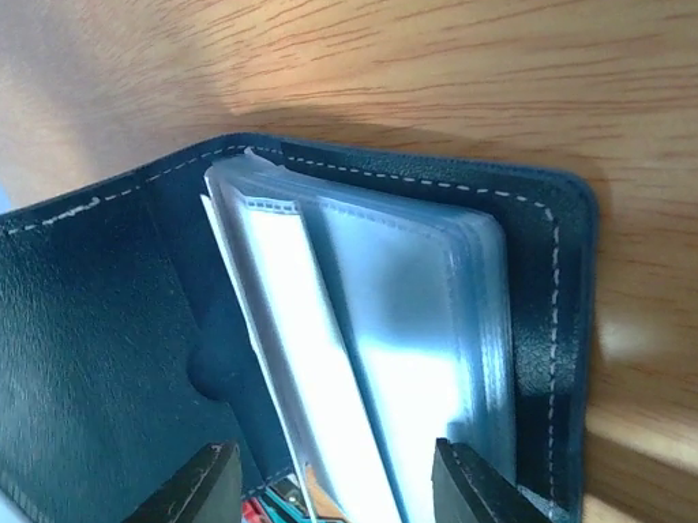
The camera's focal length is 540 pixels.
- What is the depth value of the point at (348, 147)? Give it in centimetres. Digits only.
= 9.0
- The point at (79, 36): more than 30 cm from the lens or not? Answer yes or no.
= no
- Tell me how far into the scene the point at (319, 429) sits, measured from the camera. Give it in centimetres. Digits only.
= 12.8
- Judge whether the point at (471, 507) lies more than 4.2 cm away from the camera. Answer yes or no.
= yes
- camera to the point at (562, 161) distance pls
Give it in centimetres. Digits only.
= 6.3
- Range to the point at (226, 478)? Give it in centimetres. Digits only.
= 8.7
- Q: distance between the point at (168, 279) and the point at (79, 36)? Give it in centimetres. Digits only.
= 10.3
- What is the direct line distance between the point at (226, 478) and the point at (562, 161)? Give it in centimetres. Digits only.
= 7.0
